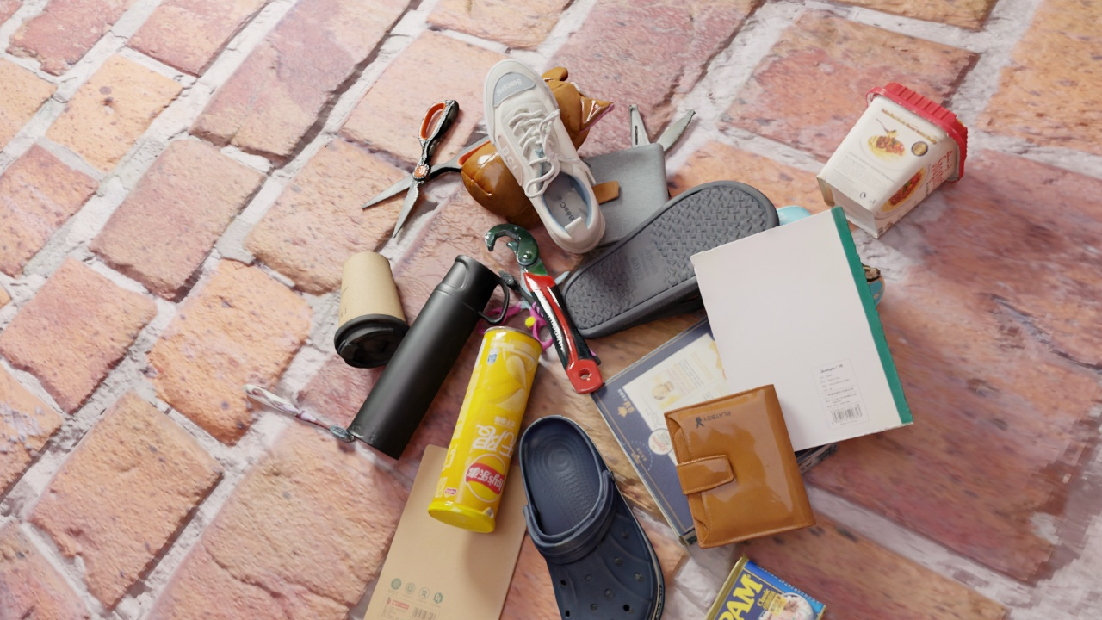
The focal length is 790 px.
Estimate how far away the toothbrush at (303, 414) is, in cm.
97.5
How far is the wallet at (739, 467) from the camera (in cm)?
72.6
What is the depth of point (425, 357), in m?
0.881
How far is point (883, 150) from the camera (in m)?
0.784
